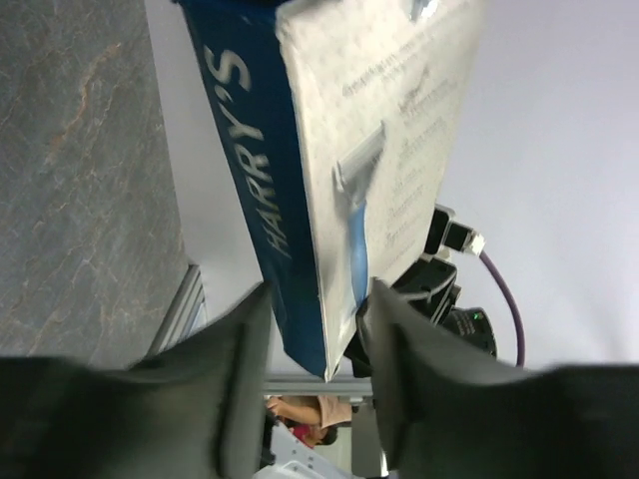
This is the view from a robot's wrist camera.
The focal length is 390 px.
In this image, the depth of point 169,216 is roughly 21.6 inches.
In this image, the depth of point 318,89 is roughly 3.4 inches.
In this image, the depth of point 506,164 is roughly 23.9 inches.
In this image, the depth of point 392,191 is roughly 6.4 inches.
